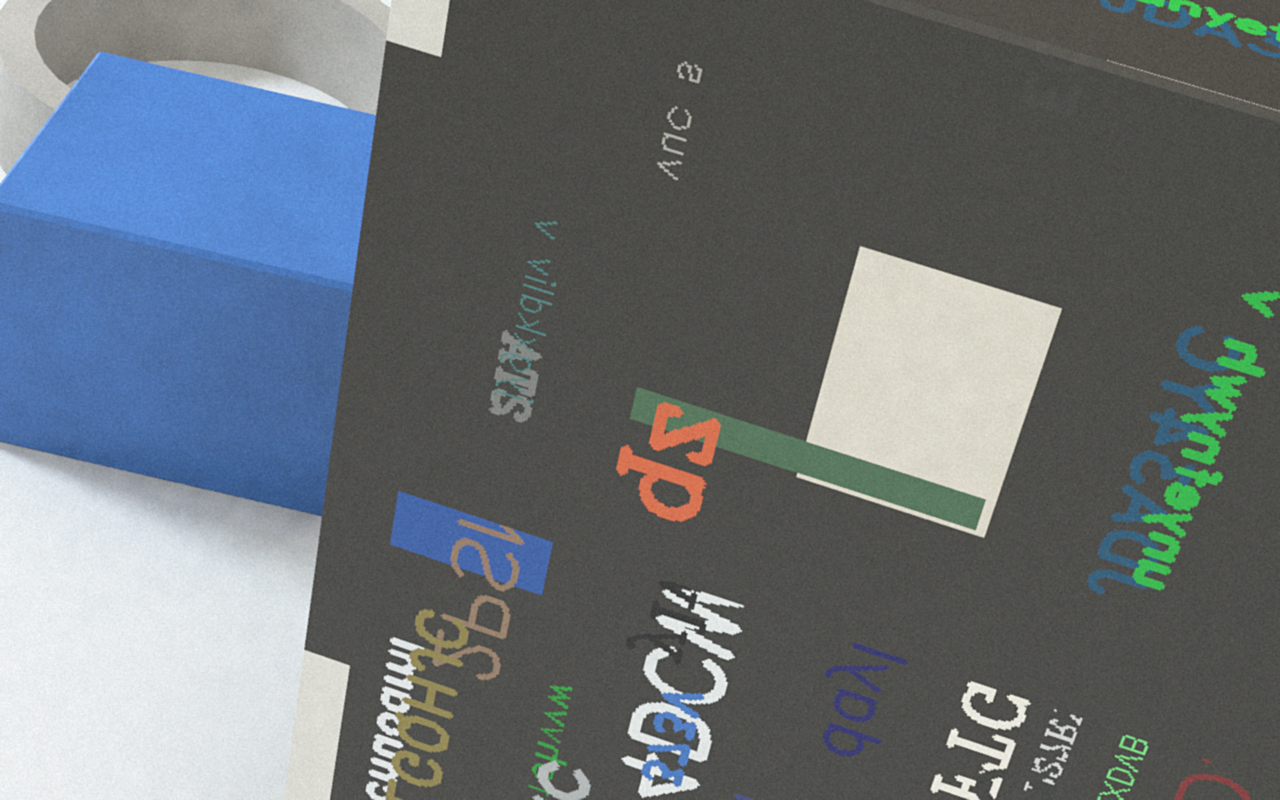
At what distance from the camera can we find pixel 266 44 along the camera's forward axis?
541mm

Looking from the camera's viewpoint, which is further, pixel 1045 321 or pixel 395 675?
pixel 395 675

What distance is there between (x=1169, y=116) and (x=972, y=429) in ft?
0.14

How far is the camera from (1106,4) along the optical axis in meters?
0.24

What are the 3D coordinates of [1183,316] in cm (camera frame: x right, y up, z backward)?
(5.5, 0.9, -24.2)

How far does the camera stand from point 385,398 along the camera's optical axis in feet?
0.91

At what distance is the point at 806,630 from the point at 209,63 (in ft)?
1.02

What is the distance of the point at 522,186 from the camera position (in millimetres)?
256

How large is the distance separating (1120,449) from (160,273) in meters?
0.19

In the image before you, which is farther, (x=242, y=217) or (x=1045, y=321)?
(x=242, y=217)

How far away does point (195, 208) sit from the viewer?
0.40 meters

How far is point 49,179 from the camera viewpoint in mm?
399

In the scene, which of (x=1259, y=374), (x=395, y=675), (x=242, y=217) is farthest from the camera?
(x=242, y=217)

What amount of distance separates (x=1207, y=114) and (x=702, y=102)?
2.00 inches

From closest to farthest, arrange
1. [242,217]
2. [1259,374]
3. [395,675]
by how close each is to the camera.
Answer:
[1259,374] → [395,675] → [242,217]

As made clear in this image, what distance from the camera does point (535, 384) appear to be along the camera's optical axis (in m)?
0.27

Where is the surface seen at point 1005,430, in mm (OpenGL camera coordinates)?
(39, -3, -255)

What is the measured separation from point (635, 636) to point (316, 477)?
14.0 centimetres

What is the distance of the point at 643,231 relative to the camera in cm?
25.5

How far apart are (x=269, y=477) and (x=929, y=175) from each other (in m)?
0.20

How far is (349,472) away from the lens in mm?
283

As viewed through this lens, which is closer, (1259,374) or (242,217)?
(1259,374)

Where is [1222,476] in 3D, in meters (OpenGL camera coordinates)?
(0.061, -0.008, -0.250)
